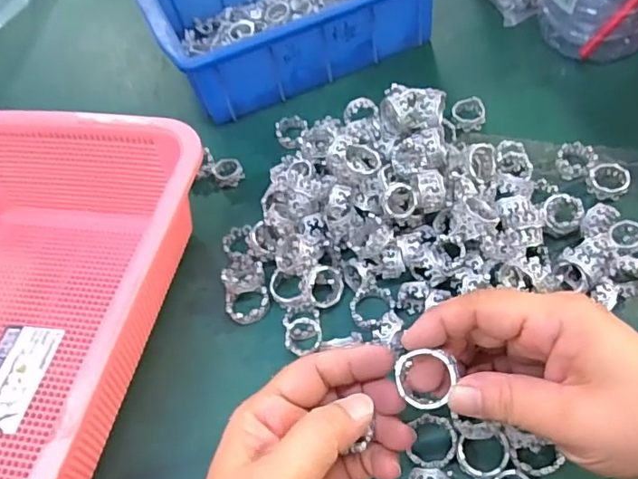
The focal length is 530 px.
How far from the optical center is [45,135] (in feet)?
1.274

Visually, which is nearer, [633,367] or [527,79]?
[633,367]

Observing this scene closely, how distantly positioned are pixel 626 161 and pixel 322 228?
232mm

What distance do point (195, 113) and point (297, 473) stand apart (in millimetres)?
361

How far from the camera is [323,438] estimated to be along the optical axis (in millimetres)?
213

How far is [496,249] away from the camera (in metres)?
0.312

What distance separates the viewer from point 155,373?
338 millimetres

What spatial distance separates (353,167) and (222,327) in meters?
0.138

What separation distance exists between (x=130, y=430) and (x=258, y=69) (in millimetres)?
286

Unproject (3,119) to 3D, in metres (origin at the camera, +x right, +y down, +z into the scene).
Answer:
(-0.217, -0.083, 0.386)

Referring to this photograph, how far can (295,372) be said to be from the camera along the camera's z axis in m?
0.249

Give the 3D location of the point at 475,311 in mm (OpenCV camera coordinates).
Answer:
(68, 31, 224)

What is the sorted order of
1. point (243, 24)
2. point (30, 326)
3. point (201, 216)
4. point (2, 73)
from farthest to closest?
point (2, 73) > point (243, 24) > point (201, 216) > point (30, 326)

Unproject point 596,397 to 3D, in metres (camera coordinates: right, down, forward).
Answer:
(0.106, 0.061, 0.194)

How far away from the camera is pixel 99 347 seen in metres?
0.267

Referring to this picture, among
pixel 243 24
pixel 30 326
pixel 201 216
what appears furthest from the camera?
pixel 243 24

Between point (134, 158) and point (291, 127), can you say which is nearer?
point (134, 158)

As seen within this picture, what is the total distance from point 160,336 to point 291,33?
25.7cm

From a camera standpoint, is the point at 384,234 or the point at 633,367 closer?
the point at 633,367

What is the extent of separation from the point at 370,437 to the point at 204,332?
0.479 ft

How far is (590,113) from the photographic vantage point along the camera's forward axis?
413 millimetres

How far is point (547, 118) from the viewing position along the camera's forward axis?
418 millimetres

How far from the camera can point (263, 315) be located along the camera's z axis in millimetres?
349
